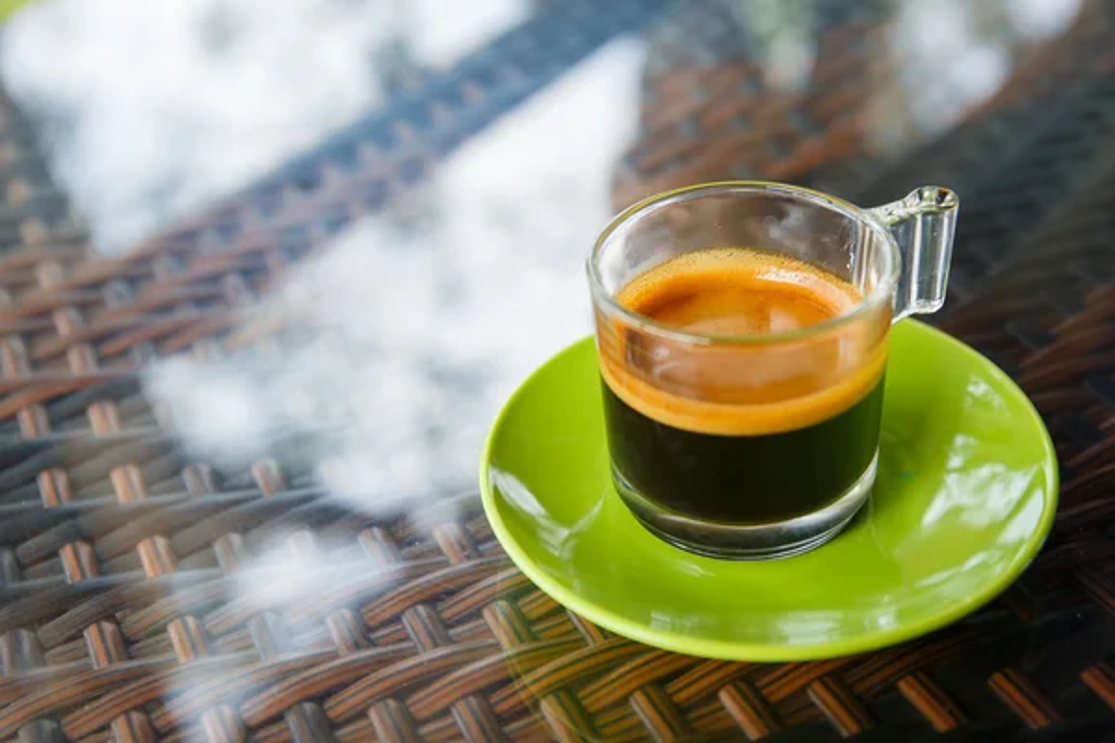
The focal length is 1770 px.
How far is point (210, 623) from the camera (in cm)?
37.0
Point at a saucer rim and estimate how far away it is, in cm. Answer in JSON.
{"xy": [781, 649], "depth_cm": 33.6}
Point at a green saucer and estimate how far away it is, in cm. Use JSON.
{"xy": [820, 595], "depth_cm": 35.3}
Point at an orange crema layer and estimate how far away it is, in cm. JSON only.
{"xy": [742, 368], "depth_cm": 34.6}
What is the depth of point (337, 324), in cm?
45.5
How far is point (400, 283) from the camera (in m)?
0.469
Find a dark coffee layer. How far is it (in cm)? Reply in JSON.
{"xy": [742, 465], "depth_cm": 35.9}
